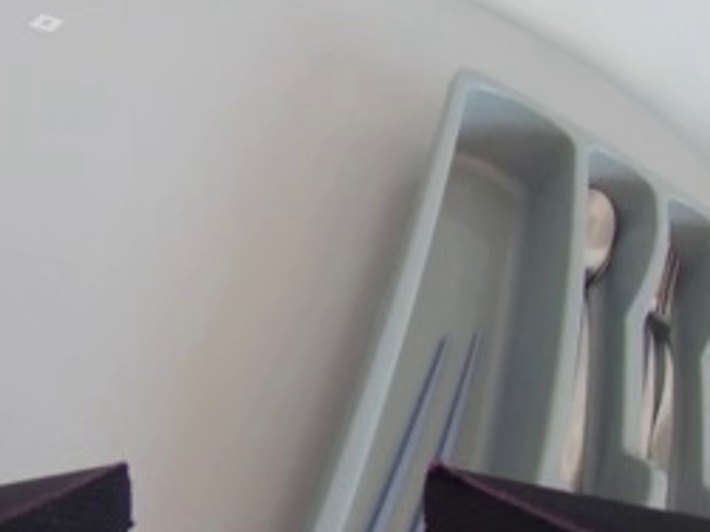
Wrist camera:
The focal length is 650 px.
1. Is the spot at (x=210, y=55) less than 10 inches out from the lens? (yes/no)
No.
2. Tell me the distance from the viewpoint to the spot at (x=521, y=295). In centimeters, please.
Around 35.2 centimeters.
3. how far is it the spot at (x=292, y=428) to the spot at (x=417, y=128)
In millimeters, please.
That's roughly 231 millimeters.
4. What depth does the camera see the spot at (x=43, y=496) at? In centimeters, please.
It's about 7.4 centimeters away.
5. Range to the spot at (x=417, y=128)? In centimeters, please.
About 42.4 centimeters.
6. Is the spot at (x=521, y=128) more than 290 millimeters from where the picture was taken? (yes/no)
Yes.
